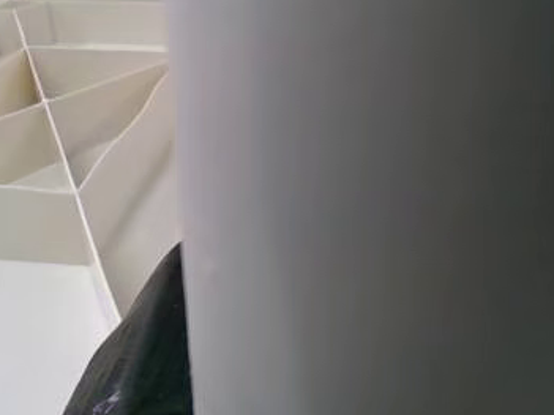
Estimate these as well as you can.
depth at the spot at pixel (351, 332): 54 millimeters
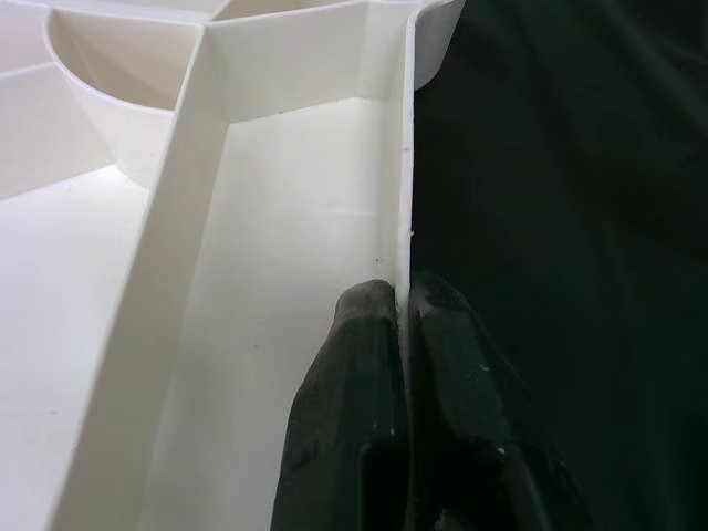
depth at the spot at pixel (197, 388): 125 millimeters
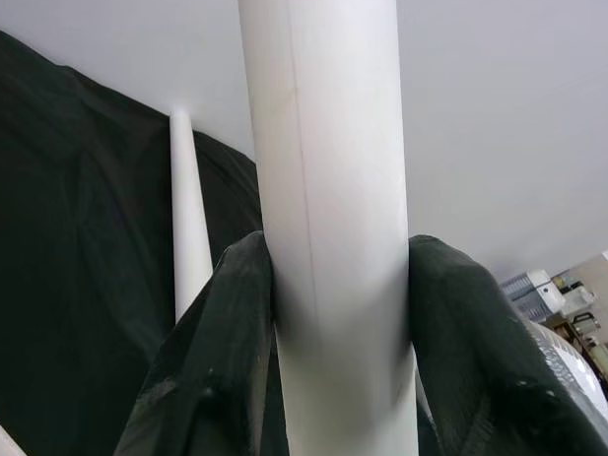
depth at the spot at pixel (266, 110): 78 millimeters
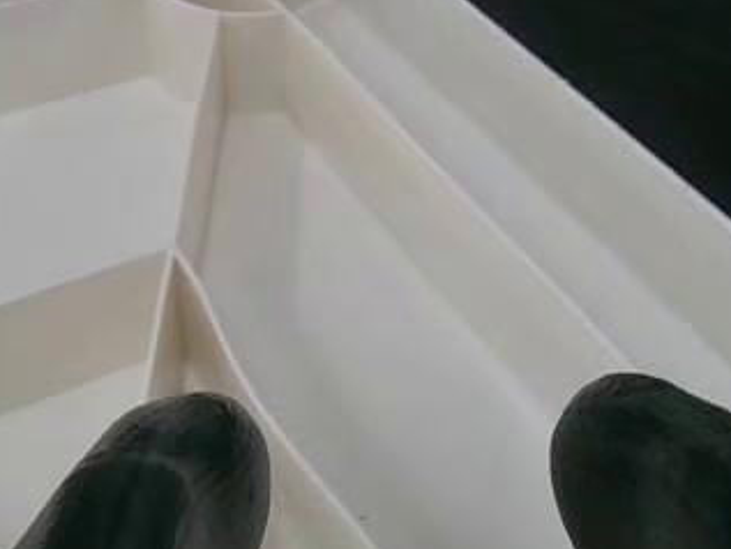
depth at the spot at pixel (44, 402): 161 millimeters
